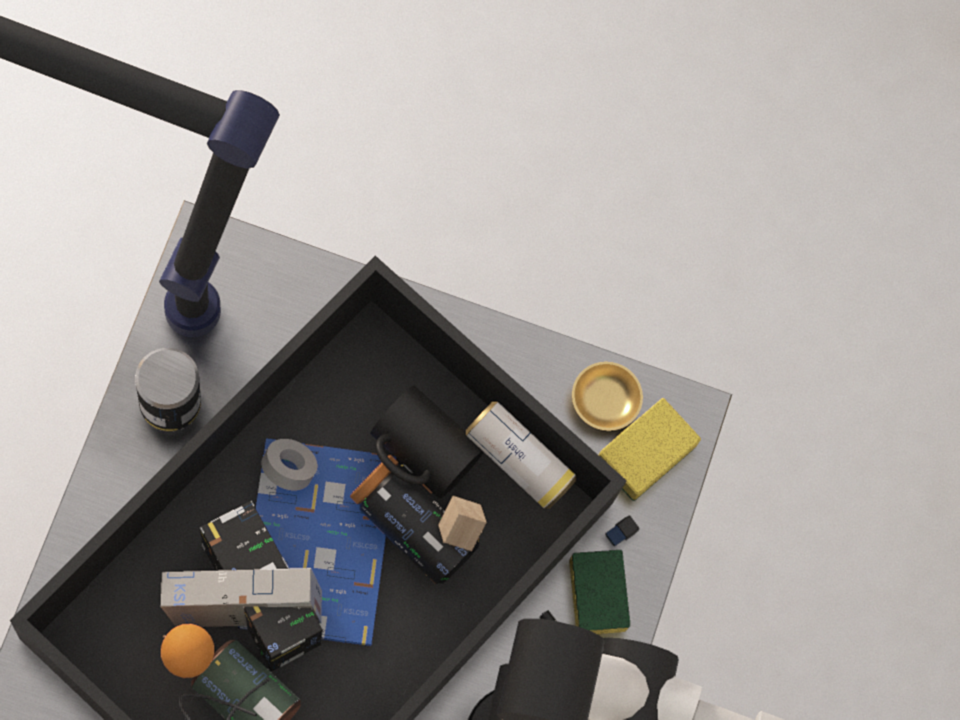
**Distance from camera to the jar at (410, 521): does it exceed 200 cm?**
yes

**At what distance from the camera does the can at (521, 455) appear (cm)? Roughly is fine.**
around 279 cm

**Which one is closer up, the block at (462, 523) or point (363, 13)?**
the block at (462, 523)

**The can at (521, 455) is how far from the block at (462, 523) (cm)? Roughly is fine.**
around 11 cm

